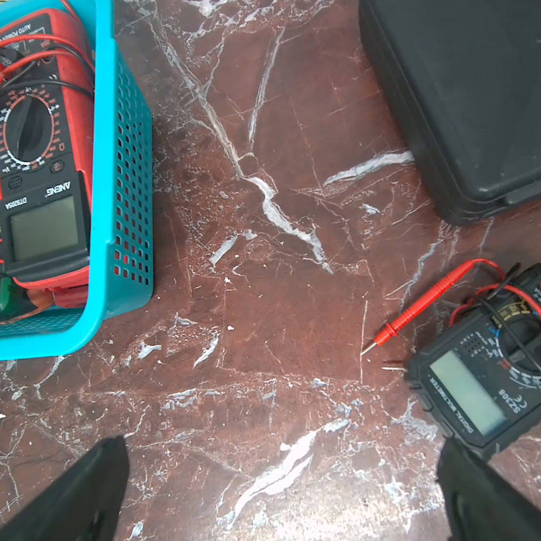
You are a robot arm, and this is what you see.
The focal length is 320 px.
TCP correction for the red-cased multimeter at (40, 120): Left 17.7 cm / up 7.4 cm.
TCP to the red-cased multimeter at (40, 120) along tool axis: 19.6 cm.
